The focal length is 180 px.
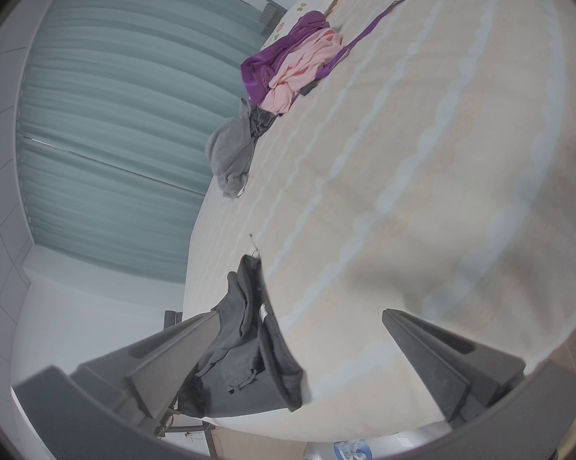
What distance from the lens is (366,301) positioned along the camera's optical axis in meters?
0.12

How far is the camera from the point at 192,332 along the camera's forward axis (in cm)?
6.7

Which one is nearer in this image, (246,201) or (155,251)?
(246,201)

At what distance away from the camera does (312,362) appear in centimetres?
14.2

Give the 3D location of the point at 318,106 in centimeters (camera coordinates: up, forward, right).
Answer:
(19.5, 24.7, 4.7)

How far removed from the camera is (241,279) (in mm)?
264

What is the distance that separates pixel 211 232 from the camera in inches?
27.13

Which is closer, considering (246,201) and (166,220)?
(246,201)

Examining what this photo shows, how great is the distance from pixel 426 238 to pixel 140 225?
7.850 feet

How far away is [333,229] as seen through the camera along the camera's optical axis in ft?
0.54

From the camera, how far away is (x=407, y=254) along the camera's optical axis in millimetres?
102

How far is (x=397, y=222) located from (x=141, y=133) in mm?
1874

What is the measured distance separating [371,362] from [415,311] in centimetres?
4.8

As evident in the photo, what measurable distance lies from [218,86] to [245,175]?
49.83 inches

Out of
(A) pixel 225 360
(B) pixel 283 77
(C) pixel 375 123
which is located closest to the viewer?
(C) pixel 375 123

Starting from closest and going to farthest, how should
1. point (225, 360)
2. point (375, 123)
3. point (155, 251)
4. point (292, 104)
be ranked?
point (375, 123), point (225, 360), point (292, 104), point (155, 251)

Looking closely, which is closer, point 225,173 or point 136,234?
point 225,173

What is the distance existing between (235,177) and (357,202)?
1.198ft

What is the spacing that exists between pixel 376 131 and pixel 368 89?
7.4 centimetres

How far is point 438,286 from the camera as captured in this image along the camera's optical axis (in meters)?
0.08

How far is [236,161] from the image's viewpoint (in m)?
0.46

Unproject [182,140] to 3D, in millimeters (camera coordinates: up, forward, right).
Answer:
(763, 1333, -923)

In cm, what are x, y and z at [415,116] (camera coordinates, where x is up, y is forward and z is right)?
(9.4, 11.2, 10.4)
